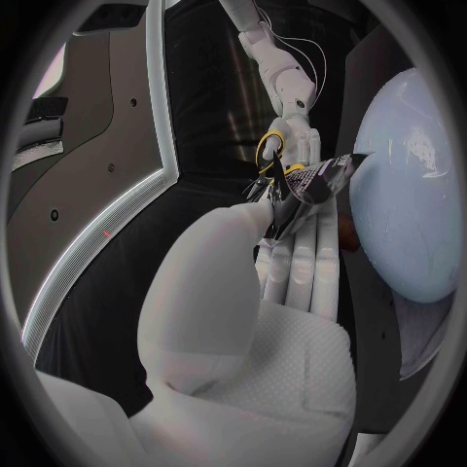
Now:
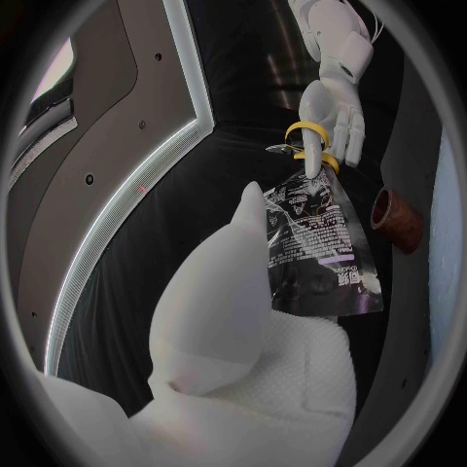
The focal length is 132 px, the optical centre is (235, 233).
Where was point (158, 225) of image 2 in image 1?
[124, 273]
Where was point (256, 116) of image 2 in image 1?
[217, 168]
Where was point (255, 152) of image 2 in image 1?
[216, 199]
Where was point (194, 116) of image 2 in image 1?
[160, 165]
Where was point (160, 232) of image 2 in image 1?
[126, 280]
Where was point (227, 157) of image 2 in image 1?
[191, 206]
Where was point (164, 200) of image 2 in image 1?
[130, 248]
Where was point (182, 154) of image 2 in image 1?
[147, 202]
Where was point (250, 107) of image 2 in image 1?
[212, 160]
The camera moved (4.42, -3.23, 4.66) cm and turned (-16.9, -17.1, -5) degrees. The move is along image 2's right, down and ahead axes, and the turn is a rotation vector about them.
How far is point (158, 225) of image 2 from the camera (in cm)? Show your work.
Match in image 1: (124, 273)
Lens distortion: too large to triangulate
Estimated depth ≈ 87.5 cm
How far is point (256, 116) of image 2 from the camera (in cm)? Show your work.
Match in image 1: (217, 168)
Lens distortion: too large to triangulate
Estimated depth ≈ 105.4 cm
